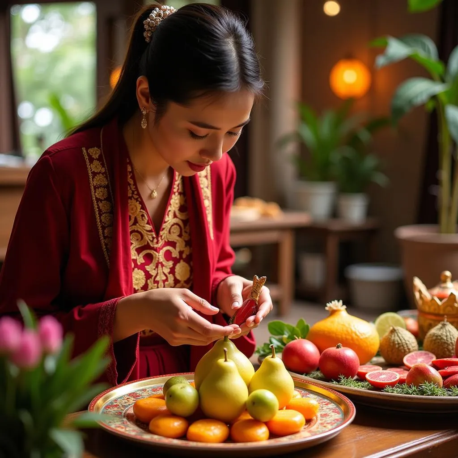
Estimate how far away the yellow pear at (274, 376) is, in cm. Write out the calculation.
Edges: (274, 347), (249, 391)
Physical size ≈ 7.7 cm
Size in the image = √((274 - 249)² + (391 - 347)²) = 51 px
Focal length ≈ 660 px
Distance from the camera = focal length × physical size / size in the image = 660 × 7.7 / 51 = 99.6 cm
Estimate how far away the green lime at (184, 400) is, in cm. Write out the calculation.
Edges: (183, 382), (183, 417)
Physical size ≈ 5.0 cm
Size in the image = 417 - 382 = 35 px
Distance from the camera = focal length × physical size / size in the image = 660 × 5.0 / 35 = 94.3 cm
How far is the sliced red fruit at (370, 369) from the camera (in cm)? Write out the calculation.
Edges: (357, 377), (378, 365)
Physical size ≈ 4.5 cm
Size in the image = √((378 - 357)² + (377 - 365)²) = 24 px
Distance from the camera = focal length × physical size / size in the image = 660 × 4.5 / 24 = 123.8 cm
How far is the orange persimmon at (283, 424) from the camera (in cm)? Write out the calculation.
Edges: (266, 423), (305, 423)
Physical size ≈ 5.5 cm
Size in the image = 305 - 266 = 39 px
Distance from the camera = focal length × physical size / size in the image = 660 × 5.5 / 39 = 93.1 cm
